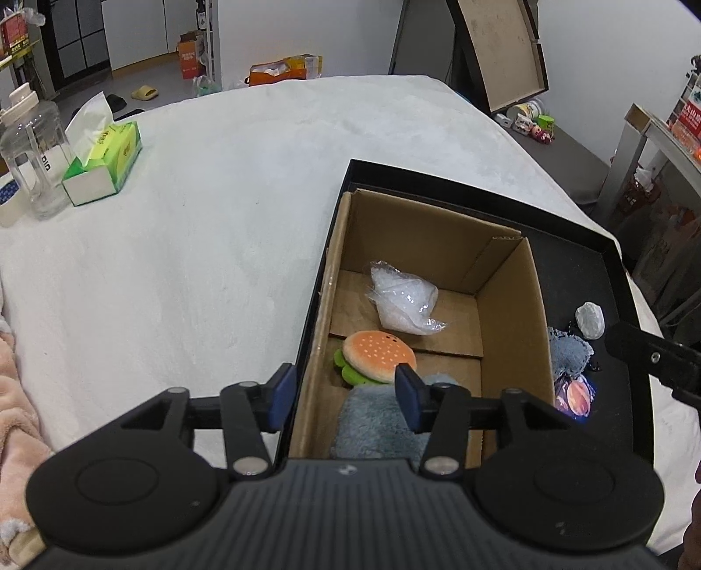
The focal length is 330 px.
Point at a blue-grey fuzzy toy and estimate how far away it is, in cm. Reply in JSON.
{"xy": [373, 430], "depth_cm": 16.0}
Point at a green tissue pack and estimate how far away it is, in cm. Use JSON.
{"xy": [98, 179], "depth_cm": 33.7}
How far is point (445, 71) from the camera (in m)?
1.144
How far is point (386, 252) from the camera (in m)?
0.276
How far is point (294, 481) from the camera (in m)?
0.055
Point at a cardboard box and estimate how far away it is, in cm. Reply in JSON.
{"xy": [493, 345], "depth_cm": 25.9}
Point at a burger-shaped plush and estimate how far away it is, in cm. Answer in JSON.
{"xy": [368, 357], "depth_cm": 22.8}
